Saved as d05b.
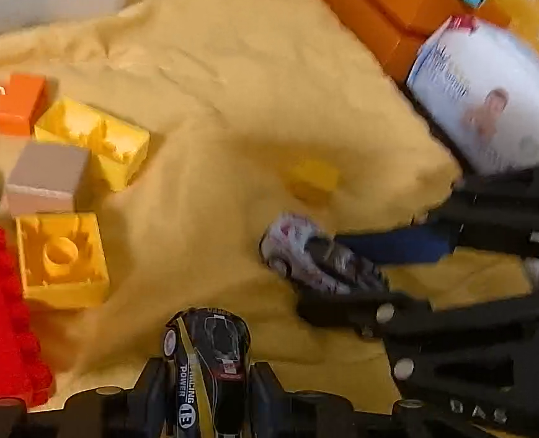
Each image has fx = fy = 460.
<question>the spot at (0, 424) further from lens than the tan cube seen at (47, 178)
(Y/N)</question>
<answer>N</answer>
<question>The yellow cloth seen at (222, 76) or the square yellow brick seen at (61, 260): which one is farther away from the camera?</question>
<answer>The yellow cloth</answer>
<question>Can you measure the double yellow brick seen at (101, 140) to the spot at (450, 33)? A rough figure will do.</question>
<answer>28 centimetres</answer>
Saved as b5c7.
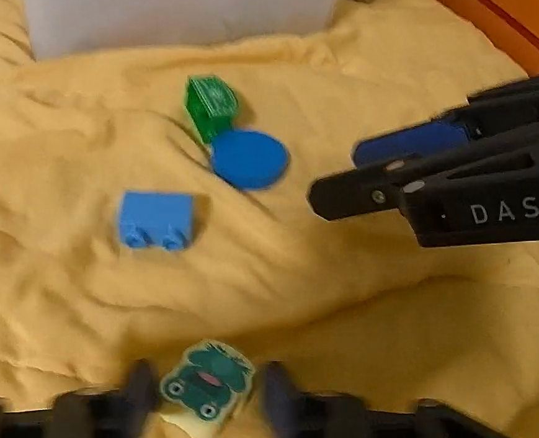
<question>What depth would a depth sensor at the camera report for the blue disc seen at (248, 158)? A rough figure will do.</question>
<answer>23 centimetres</answer>
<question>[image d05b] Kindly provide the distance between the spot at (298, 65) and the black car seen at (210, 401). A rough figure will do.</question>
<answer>24 centimetres</answer>
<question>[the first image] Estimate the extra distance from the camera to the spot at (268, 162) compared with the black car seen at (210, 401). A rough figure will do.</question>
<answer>11 centimetres</answer>
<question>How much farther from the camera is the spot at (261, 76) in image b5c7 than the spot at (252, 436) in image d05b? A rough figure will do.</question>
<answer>15 centimetres</answer>
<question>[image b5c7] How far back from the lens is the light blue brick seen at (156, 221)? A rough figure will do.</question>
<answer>18 centimetres</answer>
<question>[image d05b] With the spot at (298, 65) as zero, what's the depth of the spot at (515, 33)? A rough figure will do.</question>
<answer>6 centimetres</answer>
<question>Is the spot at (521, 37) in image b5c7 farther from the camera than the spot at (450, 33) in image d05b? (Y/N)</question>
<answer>Y</answer>
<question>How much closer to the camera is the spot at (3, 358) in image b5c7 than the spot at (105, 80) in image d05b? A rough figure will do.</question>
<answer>9 centimetres</answer>
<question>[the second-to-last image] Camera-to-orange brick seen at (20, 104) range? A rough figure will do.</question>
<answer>19 centimetres</answer>
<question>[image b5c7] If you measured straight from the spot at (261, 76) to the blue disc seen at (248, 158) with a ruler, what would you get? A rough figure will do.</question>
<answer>8 centimetres</answer>
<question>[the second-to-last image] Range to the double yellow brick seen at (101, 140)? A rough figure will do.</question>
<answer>19 centimetres</answer>
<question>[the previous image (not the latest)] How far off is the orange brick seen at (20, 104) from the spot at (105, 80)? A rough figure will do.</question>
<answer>5 centimetres</answer>
